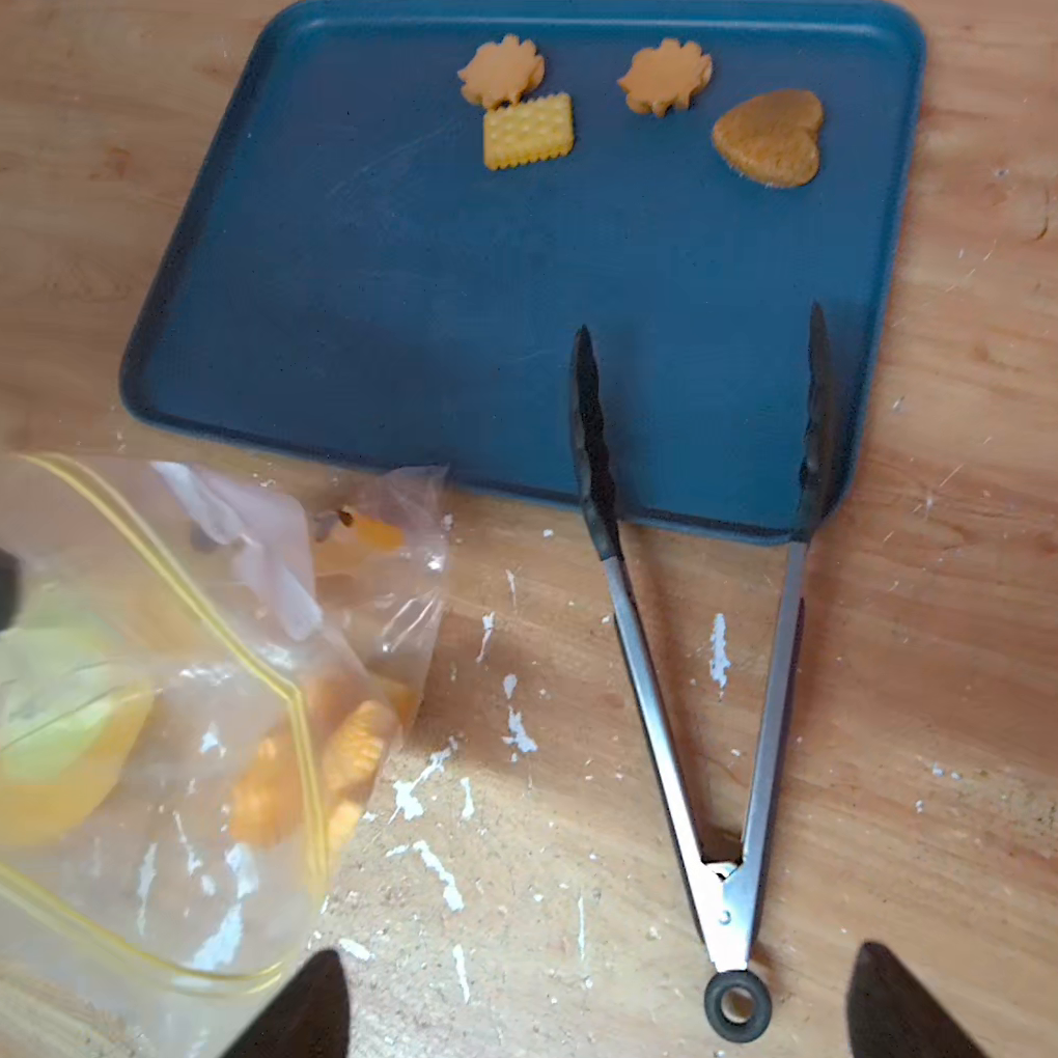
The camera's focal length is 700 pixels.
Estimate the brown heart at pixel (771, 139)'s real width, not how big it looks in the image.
0.050 meters
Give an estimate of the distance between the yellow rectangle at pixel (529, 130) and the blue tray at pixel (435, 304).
0.099 meters
